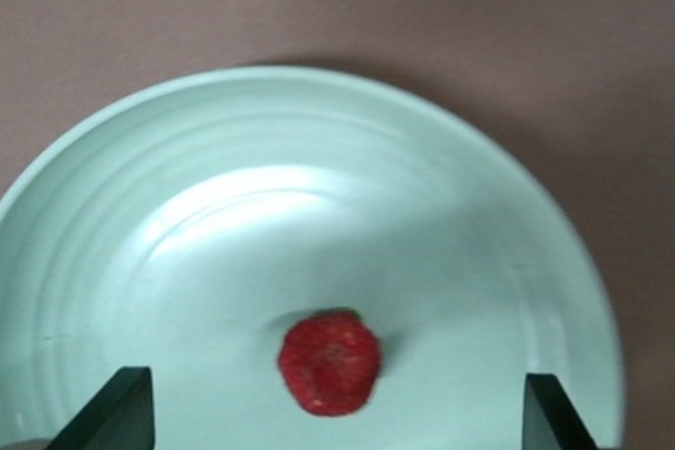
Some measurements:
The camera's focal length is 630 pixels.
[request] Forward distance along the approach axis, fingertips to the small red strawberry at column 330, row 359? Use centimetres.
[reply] 1.6
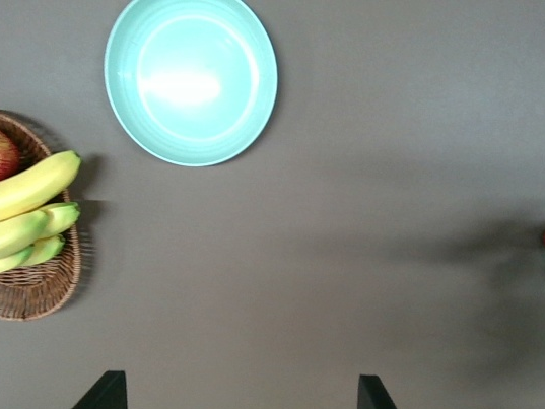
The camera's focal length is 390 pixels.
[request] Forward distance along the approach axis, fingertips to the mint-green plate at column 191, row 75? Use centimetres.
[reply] 32.4
